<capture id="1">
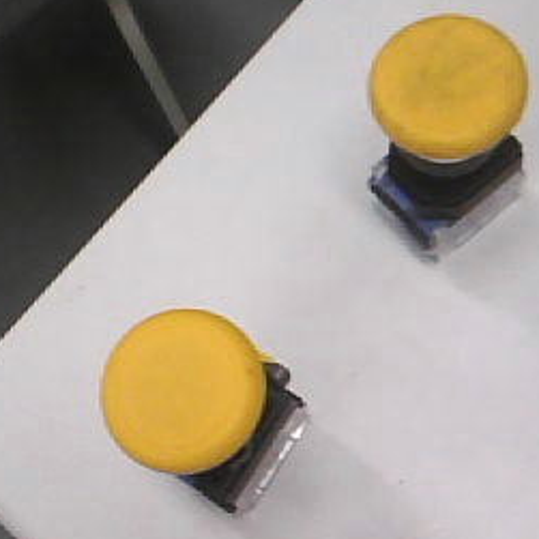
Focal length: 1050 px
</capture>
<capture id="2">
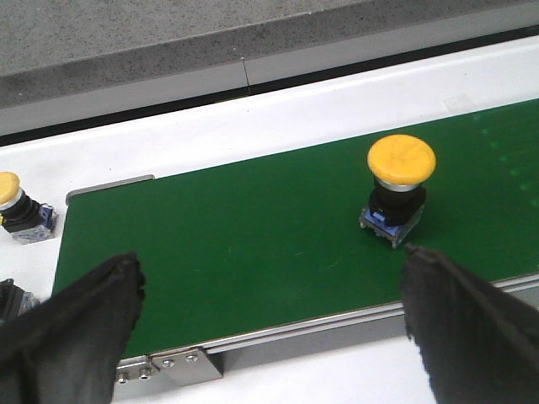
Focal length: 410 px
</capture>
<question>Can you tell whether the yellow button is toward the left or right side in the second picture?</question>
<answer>right</answer>
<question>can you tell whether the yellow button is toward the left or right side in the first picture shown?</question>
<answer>right</answer>
